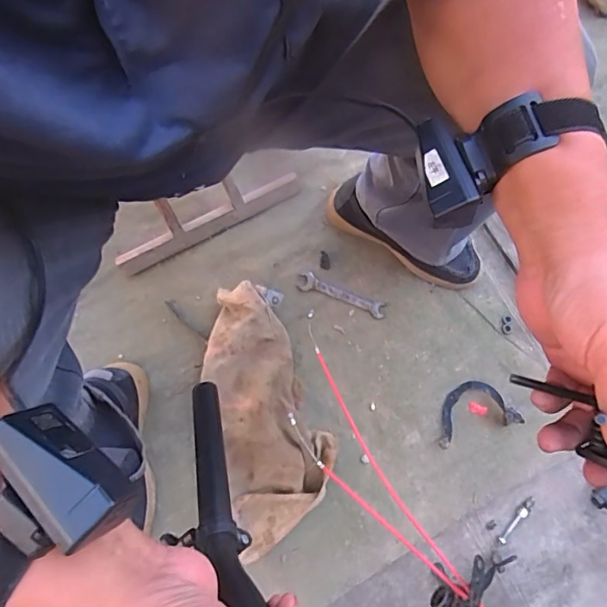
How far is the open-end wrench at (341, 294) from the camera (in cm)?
80.5
